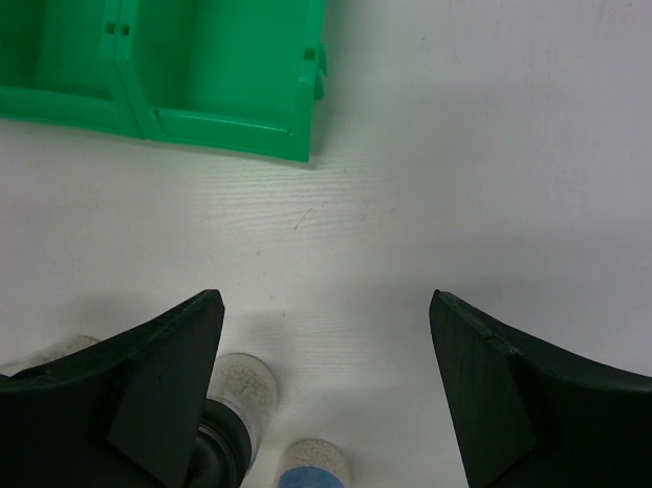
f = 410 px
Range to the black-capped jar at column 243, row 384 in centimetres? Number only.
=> 27.8
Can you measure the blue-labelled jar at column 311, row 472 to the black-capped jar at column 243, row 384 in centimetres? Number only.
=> 7.6
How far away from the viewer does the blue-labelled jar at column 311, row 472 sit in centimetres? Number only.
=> 28.0
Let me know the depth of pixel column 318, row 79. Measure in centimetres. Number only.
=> 25.1
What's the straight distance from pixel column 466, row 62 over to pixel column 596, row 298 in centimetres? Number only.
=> 20.2
